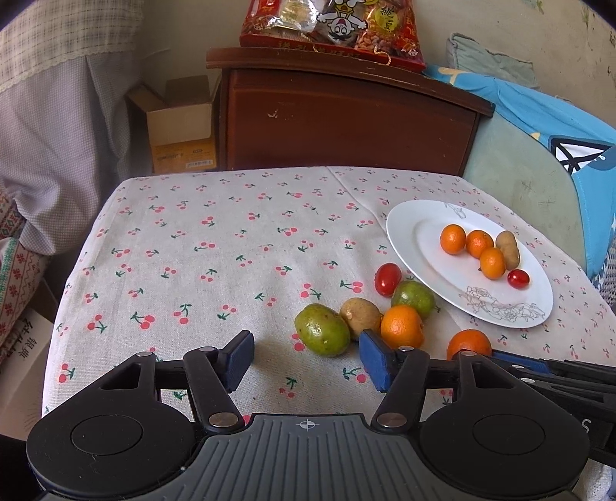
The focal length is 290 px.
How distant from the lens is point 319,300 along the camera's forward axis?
20.5 centimetres

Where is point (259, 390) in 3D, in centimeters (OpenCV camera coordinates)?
(-2.7, 6.8, 14.6)

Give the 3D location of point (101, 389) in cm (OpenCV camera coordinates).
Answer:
(-5.8, 3.4, 6.0)

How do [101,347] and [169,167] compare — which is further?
[169,167]

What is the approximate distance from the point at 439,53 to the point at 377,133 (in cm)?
57.3

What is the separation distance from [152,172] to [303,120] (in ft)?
1.068

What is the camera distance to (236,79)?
0.315 meters

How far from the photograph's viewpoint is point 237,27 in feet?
1.745

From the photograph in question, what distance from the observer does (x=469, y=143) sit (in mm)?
455

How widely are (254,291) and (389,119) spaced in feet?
1.158

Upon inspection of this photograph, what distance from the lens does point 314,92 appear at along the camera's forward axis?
0.347 metres

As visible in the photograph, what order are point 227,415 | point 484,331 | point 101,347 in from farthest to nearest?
point 484,331 → point 101,347 → point 227,415

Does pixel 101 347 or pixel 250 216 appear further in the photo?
pixel 250 216

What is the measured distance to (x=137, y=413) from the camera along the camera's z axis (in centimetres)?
5.5

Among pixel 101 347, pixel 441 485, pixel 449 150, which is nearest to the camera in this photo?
pixel 441 485

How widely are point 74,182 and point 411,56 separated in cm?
69.1

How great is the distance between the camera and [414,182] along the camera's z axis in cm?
41.3

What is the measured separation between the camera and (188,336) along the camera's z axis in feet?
0.545

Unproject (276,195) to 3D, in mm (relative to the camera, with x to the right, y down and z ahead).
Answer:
(-37, -81, 319)

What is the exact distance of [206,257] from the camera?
221mm

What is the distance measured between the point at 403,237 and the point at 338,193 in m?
0.110

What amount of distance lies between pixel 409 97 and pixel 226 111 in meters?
0.276

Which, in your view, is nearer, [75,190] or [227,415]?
[227,415]
